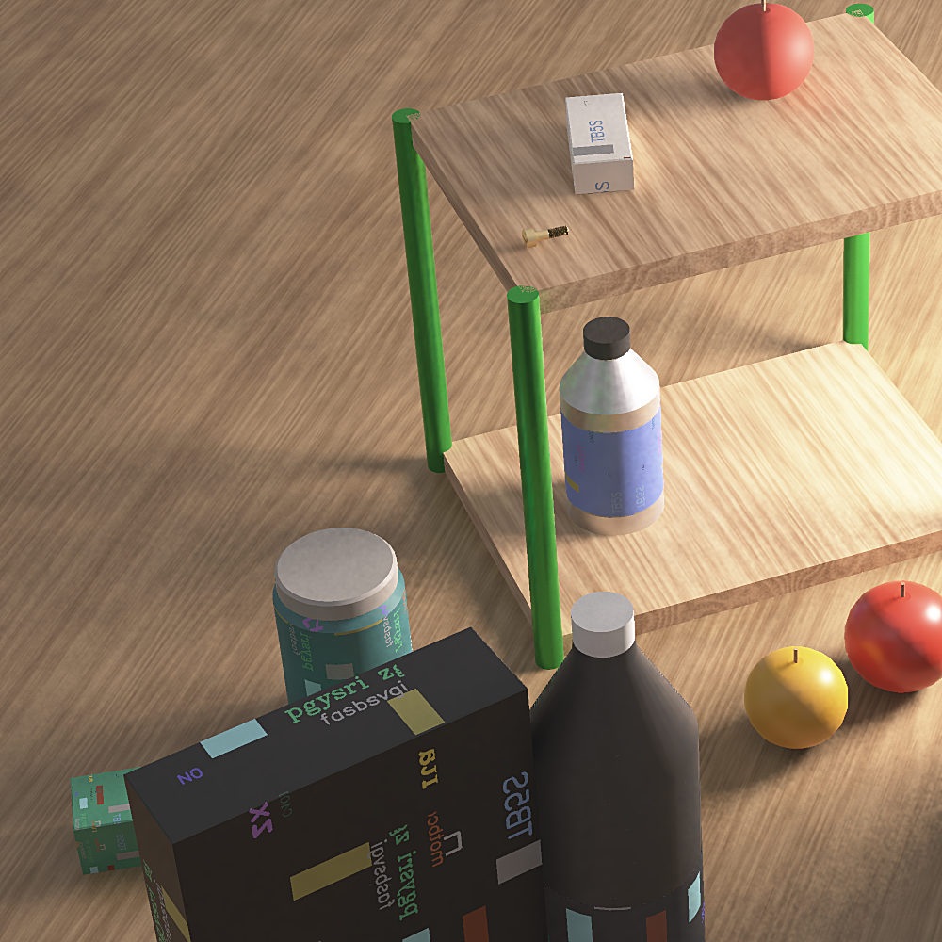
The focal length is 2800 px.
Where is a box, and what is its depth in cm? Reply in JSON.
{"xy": [599, 143], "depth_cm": 169.0}
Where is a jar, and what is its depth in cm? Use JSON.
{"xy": [337, 609], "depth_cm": 163.8}
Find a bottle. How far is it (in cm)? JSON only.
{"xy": [611, 433], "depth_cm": 179.3}
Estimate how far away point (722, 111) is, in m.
1.75
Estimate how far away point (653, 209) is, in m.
1.67
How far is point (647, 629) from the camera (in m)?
1.79
